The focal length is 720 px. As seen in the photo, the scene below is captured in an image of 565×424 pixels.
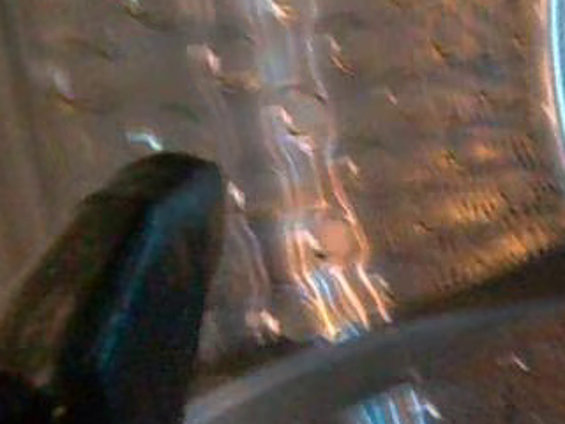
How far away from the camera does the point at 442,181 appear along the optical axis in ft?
1.23

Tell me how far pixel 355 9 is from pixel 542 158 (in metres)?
0.14

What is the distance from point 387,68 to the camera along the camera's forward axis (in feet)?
1.15

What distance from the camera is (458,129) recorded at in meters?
0.38

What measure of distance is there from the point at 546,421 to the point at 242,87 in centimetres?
22.6

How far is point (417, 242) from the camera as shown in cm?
36.5

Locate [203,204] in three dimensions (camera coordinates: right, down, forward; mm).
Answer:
(-9, -1, 88)

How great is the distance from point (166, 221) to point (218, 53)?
23.2cm

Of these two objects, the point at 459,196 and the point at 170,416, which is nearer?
the point at 170,416

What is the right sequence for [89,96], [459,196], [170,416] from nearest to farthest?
1. [170,416]
2. [89,96]
3. [459,196]

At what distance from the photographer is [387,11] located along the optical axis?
34.5 cm

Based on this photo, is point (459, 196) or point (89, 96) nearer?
point (89, 96)

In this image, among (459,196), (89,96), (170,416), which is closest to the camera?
(170,416)

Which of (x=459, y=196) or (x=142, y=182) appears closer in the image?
(x=142, y=182)

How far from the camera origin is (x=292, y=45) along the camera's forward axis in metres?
0.32

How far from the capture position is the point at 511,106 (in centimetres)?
38.3

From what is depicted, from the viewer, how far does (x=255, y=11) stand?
306 millimetres

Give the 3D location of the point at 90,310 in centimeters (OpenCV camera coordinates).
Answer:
(-1.6, 0.9, 6.5)

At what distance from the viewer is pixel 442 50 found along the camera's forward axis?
367 millimetres

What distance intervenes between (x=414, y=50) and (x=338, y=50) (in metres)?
0.05

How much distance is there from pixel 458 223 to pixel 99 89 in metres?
0.20

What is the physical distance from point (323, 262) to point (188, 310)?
263 millimetres

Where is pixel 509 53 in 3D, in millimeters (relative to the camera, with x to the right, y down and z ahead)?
(125, -87, 379)
